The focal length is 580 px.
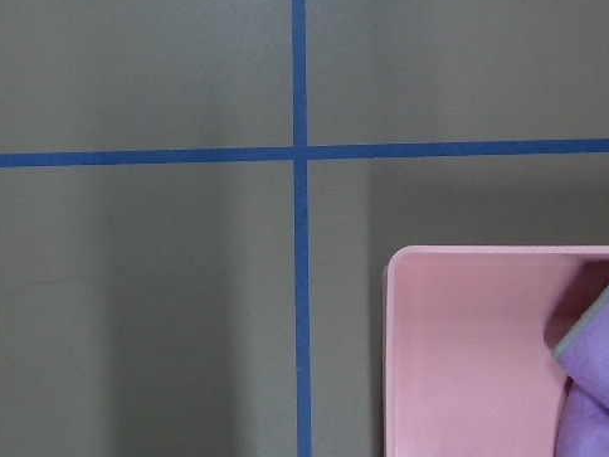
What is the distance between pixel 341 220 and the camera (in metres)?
0.427

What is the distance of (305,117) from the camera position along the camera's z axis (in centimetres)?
43.1

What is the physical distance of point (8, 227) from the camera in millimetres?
430

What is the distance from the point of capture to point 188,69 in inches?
17.05

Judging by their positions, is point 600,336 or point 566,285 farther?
point 566,285

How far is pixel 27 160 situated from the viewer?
0.432 m

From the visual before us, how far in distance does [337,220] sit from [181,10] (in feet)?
0.652

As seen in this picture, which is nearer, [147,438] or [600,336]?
[600,336]

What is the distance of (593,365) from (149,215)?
32.0 centimetres

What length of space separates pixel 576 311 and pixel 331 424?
19.1 cm

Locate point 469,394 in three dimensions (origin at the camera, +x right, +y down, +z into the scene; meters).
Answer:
(0.116, 0.117, 0.418)

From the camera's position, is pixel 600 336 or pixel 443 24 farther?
pixel 443 24

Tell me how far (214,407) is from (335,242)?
0.486ft

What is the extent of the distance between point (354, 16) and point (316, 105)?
0.072 meters

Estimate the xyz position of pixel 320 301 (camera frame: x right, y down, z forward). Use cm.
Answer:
(1.1, 5.3, 42.5)

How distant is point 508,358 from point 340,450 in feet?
0.445

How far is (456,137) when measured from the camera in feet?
1.406

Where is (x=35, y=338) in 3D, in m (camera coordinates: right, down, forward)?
(-0.200, 0.081, 0.426)

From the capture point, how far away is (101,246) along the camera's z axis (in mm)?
428

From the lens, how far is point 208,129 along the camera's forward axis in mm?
431

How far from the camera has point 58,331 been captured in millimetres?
426
